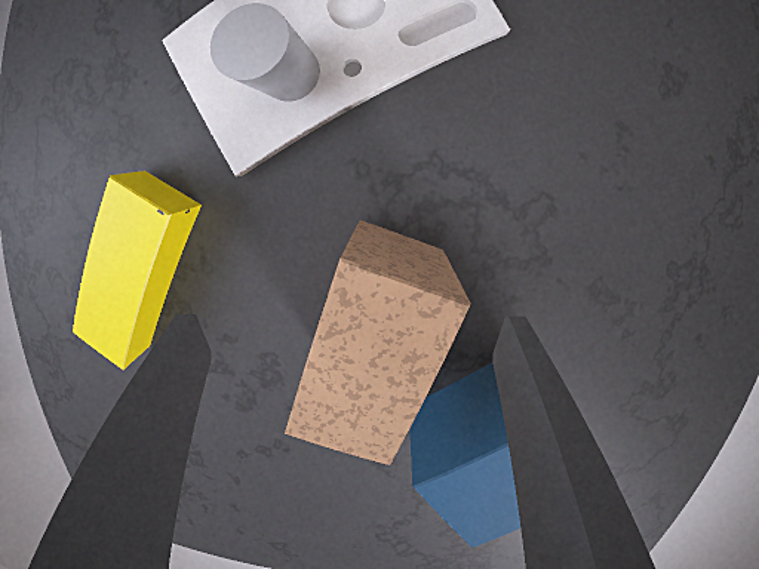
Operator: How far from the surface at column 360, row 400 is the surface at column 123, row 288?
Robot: Approx. 12.1 centimeters.
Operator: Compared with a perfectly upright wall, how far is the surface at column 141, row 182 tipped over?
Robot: Approx. 0 deg.
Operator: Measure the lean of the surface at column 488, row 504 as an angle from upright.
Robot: Approx. 90 deg.
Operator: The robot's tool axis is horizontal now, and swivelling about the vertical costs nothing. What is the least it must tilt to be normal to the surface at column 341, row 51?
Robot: Approx. 89 deg.
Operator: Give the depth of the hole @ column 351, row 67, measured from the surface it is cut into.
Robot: Approx. 0.5 centimeters.
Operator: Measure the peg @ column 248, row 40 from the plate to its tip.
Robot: Approx. 5.1 centimeters.
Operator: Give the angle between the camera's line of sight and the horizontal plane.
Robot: Approx. 71 deg.
